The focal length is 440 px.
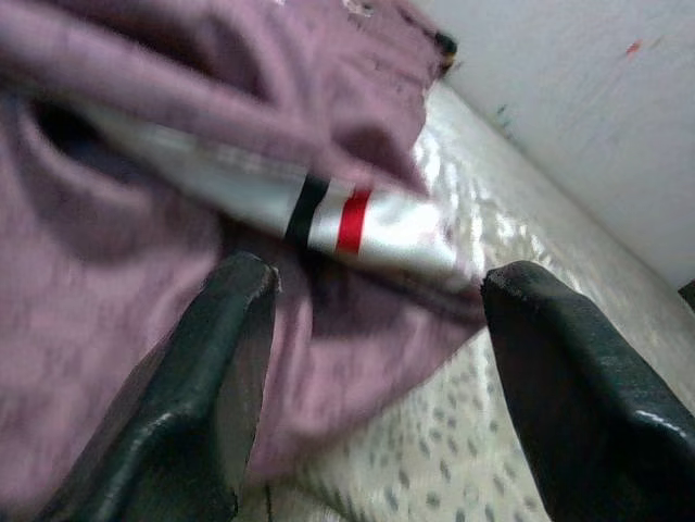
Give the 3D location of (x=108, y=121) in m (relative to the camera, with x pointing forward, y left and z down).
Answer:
(0.122, 0.066, -0.037)

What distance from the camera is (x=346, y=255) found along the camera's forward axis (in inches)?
5.71

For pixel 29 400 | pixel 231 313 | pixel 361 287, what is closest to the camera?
pixel 231 313

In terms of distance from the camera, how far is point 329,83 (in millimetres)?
151

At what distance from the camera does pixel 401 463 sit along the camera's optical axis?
0.19m

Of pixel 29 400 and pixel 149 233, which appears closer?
pixel 29 400

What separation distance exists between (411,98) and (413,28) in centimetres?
63.5

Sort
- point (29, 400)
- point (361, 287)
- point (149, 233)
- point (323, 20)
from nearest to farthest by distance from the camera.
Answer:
point (29, 400), point (149, 233), point (361, 287), point (323, 20)

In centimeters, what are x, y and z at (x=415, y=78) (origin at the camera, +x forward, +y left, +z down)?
(73.5, -10.9, -29.3)

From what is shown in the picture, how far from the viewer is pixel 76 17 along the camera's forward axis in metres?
0.12

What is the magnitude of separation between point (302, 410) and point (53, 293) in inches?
2.89

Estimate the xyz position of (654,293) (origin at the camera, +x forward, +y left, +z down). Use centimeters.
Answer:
(112.1, -76.3, 9.0)

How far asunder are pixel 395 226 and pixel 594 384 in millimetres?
90

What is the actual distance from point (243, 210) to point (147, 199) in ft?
0.09

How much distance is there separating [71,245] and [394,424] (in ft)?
0.50

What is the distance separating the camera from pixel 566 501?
0.226ft

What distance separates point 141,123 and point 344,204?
2.45 inches

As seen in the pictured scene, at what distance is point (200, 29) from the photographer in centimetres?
12.4

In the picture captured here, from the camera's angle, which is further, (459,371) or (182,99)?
(459,371)

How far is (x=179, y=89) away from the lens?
0.12 metres

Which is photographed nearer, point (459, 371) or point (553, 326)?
point (553, 326)

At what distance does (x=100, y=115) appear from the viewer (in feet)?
0.40

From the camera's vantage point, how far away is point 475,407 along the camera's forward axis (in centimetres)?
25.6
